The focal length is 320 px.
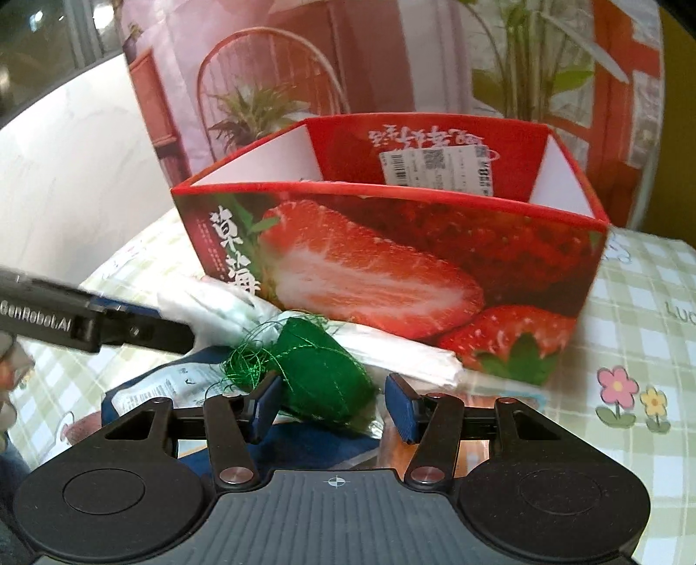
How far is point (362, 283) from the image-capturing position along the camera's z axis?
0.207m

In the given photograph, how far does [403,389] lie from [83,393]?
1.116ft

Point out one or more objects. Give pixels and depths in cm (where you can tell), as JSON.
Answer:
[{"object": "blue-and-white pouch", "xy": [174, 378]}, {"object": "flowered green-check tablecloth", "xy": [644, 313]}, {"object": "open red strawberry box", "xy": [392, 270], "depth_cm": 18.8}, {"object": "white soft pack", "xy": [226, 304]}]

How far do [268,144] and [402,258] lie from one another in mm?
245

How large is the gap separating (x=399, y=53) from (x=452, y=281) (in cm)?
42.0

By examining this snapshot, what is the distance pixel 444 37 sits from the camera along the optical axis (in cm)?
32.9

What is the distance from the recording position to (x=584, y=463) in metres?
0.048

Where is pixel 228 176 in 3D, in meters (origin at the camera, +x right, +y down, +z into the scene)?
(-0.100, -0.123, 0.290)

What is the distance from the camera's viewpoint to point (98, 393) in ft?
0.873

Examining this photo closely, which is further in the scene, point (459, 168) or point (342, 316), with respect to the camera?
point (459, 168)

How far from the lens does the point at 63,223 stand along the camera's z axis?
2.786ft

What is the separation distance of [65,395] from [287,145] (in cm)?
39.9

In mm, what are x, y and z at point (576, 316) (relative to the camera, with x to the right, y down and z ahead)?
(136, 8, 141)

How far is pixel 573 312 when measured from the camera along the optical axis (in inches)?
5.54

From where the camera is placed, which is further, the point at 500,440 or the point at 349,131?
the point at 349,131

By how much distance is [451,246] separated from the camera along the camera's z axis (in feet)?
0.514

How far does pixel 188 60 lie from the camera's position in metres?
0.552

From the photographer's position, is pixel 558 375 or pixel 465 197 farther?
pixel 558 375
